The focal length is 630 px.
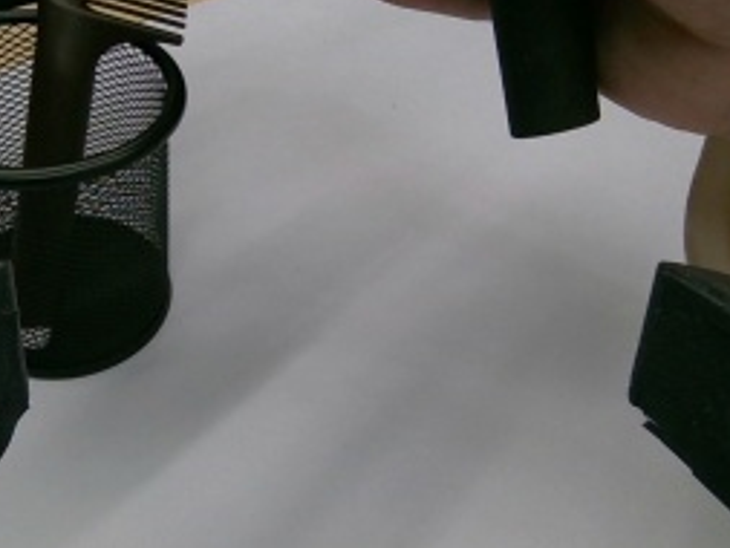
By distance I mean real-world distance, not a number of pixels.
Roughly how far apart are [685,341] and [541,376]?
194 mm

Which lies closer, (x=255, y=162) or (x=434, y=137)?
(x=255, y=162)

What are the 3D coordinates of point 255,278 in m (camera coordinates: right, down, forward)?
(-0.049, 0.002, 0.273)

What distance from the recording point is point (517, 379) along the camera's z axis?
27.1 centimetres

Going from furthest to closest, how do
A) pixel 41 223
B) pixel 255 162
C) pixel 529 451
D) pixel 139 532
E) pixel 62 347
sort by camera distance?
pixel 255 162 > pixel 529 451 > pixel 62 347 > pixel 139 532 > pixel 41 223

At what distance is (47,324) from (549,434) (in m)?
0.19

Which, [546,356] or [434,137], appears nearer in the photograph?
[546,356]

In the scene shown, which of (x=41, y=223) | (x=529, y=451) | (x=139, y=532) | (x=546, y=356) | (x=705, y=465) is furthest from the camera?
(x=546, y=356)

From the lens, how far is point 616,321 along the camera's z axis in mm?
308

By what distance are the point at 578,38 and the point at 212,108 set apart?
0.23 meters

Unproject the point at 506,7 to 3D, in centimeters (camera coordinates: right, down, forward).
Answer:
(3.6, -6.9, 16.9)

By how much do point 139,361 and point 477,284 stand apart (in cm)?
15.8

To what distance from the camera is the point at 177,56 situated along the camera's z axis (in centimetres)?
37.8

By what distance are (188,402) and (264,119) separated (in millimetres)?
187

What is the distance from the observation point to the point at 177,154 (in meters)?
0.32

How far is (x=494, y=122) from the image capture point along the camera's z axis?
40.6cm

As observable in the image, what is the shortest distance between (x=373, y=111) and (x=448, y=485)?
23.6 centimetres

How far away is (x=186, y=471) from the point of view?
0.21 meters

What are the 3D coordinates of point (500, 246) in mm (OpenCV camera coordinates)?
(67, -14, 326)

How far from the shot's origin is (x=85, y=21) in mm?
176

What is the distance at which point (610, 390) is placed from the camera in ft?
0.91

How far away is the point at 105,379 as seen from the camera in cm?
22.3

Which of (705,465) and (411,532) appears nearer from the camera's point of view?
(705,465)
